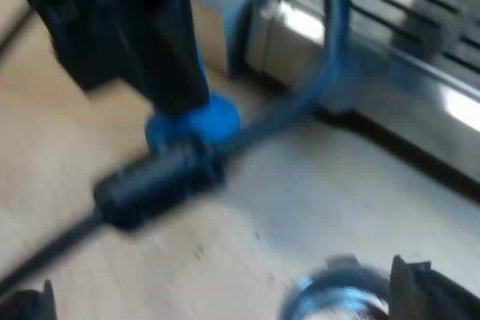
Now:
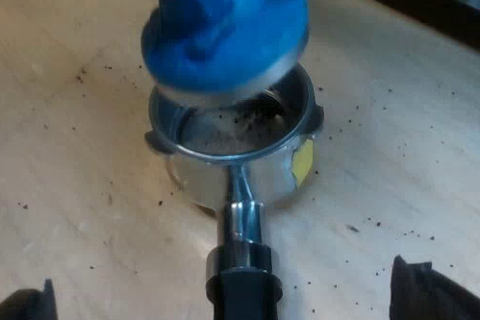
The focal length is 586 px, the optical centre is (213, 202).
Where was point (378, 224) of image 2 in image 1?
out of view
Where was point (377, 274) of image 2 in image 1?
out of view
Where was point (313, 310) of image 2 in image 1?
out of view
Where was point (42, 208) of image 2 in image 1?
out of view
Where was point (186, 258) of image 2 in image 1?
out of view
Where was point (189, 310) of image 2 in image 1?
out of view
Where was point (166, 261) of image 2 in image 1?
out of view
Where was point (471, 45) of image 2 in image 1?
out of view
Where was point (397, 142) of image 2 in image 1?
out of view
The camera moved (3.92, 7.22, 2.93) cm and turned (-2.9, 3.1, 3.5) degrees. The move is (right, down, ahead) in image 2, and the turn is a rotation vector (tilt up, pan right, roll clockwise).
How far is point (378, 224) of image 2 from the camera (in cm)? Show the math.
In image 1: out of view, so can't triangulate
Estimated depth: about 22.5 cm
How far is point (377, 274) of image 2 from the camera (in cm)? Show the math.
In image 1: out of view, so can't triangulate
Estimated depth: about 21.3 cm
